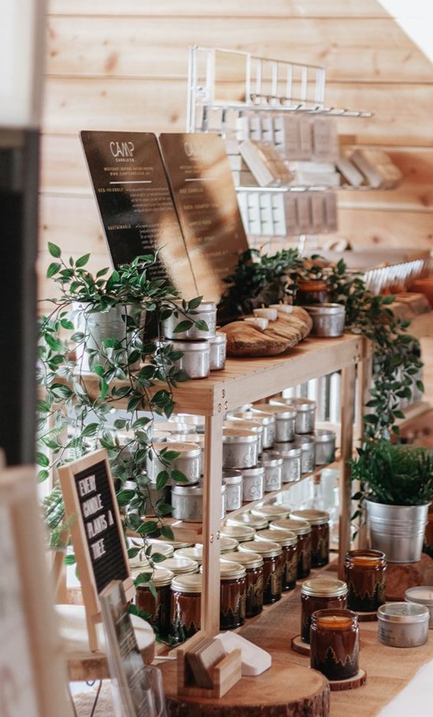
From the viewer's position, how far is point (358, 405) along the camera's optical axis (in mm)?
2830

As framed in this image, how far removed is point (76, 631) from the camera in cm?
181

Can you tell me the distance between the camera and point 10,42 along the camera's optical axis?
32.0 inches

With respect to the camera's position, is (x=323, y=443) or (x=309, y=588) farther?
(x=323, y=443)

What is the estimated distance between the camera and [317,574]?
2.67 m

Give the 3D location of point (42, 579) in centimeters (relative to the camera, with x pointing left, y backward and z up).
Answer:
(12, -82, -15)

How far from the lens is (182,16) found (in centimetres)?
423

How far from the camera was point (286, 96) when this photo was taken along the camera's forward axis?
4.05 metres

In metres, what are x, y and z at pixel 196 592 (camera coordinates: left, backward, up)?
(0.03, -2.10, -0.40)

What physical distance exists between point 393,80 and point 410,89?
2.5 inches

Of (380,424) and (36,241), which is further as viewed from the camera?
(380,424)

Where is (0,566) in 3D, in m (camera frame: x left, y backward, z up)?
(0.14, -0.79, -0.14)

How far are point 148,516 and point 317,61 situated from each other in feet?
7.81

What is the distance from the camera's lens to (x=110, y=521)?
1840 mm

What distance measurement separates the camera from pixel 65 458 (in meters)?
2.23

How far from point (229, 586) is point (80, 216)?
8.02 ft

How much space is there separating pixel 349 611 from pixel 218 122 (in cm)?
230

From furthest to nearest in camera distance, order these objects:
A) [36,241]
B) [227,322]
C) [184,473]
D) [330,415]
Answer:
[330,415] > [227,322] > [184,473] > [36,241]

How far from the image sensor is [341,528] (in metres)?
2.74

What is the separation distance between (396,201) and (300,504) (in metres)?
1.42

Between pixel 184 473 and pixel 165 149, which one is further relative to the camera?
pixel 165 149

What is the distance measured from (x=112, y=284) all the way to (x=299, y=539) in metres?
0.78

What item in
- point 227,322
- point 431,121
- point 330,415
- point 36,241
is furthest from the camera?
point 431,121
